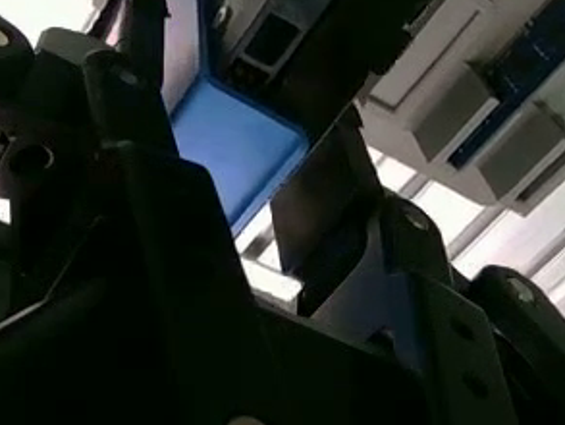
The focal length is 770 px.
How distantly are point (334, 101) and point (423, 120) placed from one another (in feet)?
0.617

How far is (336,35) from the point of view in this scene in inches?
4.69

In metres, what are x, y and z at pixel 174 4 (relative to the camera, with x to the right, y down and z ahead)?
(-0.022, -0.042, 0.152)

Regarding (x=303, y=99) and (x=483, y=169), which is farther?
(x=483, y=169)

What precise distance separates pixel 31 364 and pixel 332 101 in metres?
0.072

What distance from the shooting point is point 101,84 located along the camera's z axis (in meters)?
0.106

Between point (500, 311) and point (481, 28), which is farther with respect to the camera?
point (481, 28)

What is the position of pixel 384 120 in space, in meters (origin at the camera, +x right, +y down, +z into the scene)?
(0.039, -0.036, 0.304)

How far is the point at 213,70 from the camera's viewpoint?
12.2 centimetres

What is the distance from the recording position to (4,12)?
268 millimetres

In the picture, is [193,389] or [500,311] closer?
[193,389]

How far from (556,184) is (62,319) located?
0.269 meters

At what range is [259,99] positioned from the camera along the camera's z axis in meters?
0.123

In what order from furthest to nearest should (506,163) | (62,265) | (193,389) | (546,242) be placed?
1. (546,242)
2. (506,163)
3. (62,265)
4. (193,389)

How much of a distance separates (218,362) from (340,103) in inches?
2.57

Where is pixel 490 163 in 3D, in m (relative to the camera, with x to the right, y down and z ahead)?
(0.083, -0.021, 0.323)

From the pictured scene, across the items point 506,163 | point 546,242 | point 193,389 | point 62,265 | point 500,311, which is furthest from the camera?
point 546,242

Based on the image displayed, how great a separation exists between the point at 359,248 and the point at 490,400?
40mm

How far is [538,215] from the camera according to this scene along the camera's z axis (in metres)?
0.362

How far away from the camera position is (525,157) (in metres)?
0.310

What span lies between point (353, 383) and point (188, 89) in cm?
5.5

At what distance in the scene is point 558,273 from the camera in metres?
0.386

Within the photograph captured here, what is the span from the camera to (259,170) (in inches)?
5.05
